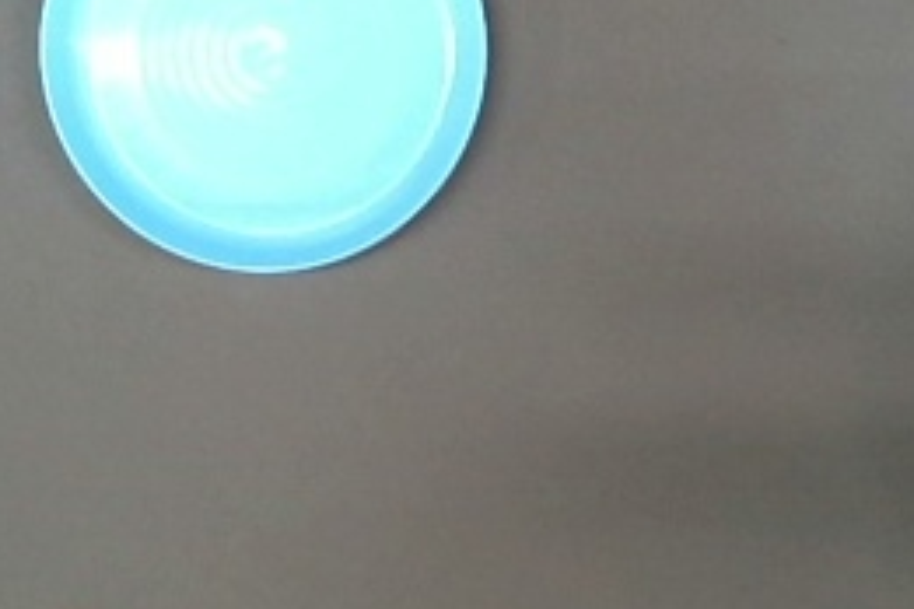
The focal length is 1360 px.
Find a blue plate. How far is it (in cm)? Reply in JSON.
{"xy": [260, 19], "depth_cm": 57.6}
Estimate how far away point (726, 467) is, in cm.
60.7
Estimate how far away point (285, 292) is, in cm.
59.0
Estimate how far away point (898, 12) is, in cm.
59.7
